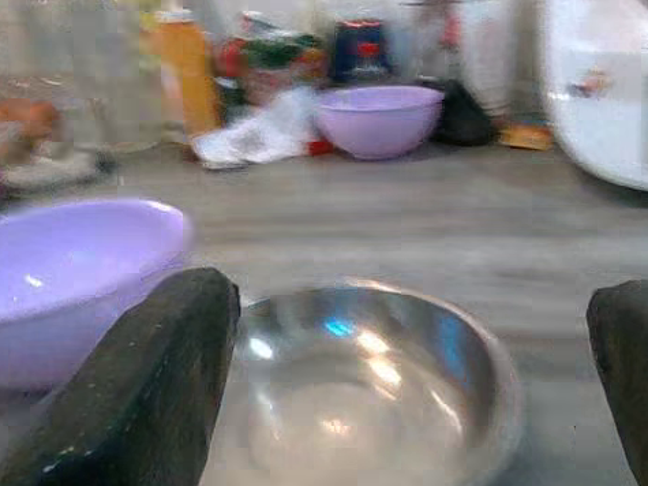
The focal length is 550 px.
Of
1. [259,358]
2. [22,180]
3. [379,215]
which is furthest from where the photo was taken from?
[22,180]

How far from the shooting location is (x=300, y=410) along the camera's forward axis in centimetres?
25.1

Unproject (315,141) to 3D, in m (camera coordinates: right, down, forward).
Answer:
(-0.009, -0.121, 0.668)

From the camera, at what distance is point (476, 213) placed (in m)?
0.457

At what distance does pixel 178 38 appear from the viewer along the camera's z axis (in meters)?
0.640

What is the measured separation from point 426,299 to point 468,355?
40 mm

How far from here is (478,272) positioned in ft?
1.194

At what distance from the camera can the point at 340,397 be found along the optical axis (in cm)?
25.3

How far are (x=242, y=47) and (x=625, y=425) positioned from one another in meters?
0.662

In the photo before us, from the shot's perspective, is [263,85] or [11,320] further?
[263,85]

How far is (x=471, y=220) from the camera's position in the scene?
445mm

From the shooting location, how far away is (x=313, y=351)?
0.895 feet

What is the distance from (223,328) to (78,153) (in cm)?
61.6

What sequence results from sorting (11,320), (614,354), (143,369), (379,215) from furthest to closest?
(379,215), (11,320), (614,354), (143,369)

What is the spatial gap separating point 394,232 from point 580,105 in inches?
7.54

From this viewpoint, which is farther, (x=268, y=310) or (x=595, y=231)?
(x=595, y=231)

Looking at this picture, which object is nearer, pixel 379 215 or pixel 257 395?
pixel 257 395

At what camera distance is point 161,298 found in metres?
0.086

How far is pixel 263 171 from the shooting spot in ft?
2.057

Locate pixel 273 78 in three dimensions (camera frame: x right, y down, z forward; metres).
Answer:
(-0.060, -0.196, 0.673)

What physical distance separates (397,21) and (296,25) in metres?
0.128

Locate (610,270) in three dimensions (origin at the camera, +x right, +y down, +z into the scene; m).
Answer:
(0.186, 0.018, 0.348)

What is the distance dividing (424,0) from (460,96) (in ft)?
0.431
